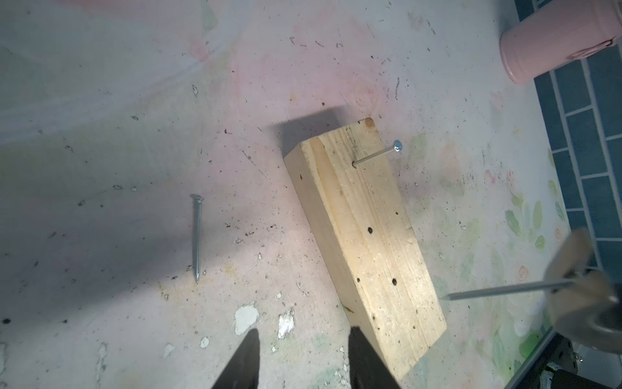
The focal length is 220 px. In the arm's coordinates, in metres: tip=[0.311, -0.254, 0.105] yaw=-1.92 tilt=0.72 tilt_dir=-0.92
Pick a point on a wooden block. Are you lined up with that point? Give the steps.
Wooden block: pixel (353, 206)
Spot straight below the gripper: (256, 287)
Offset right in the picture: about 0.067 m
Offset up in the picture: about 0.061 m
Picture right, in the arm's axes = (cos(yaw), sin(yaw)) = (cos(-1.92), sin(-1.92)) = (-0.342, -0.940)
Picture up, in the arm's axes = (-sin(yaw), cos(yaw)) = (0.940, -0.342)
Move = offset right * picture right + offset up * picture up = 0.067 * (-0.342, -0.940) + 0.061 * (0.940, -0.342) = (0.034, -0.084) m
New position = tip + move = (0.311, -0.254) + (0.034, -0.084) = (0.345, -0.338) m
Length of the move = sqrt(0.034^2 + (-0.084)^2) = 0.091 m
Lined up (within 0.02 m)? 0.091 >= 0.02, so no
